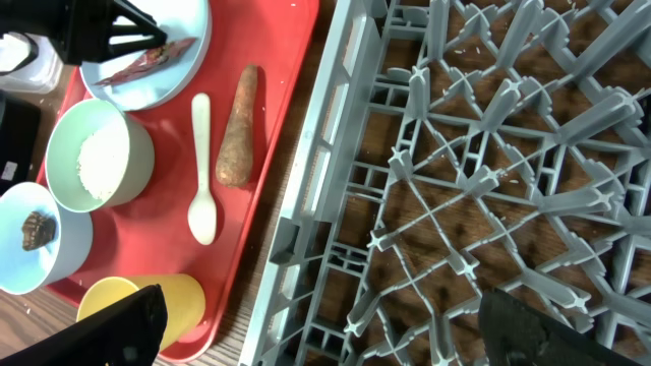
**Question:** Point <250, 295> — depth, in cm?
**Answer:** It's about 31.2 cm away.

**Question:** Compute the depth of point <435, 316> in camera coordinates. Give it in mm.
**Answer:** I'd say 255 mm.

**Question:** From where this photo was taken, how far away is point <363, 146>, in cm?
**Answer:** That's 29.0 cm.

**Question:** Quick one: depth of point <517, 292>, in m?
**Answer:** The depth is 0.242 m.

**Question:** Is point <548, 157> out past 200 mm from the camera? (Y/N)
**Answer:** Y

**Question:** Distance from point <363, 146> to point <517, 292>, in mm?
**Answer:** Estimated: 163 mm.

